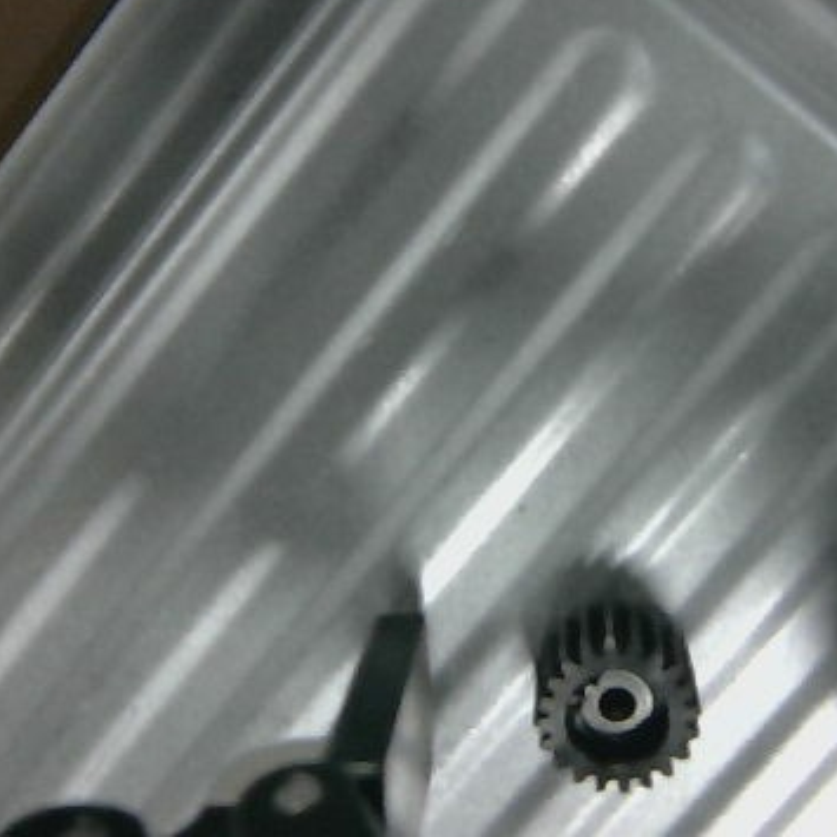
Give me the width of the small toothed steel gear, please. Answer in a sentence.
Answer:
The physical width of the small toothed steel gear comes out to 2.0 centimeters.
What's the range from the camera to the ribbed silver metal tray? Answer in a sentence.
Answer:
The camera depth at the ribbed silver metal tray is 14.1 centimeters.
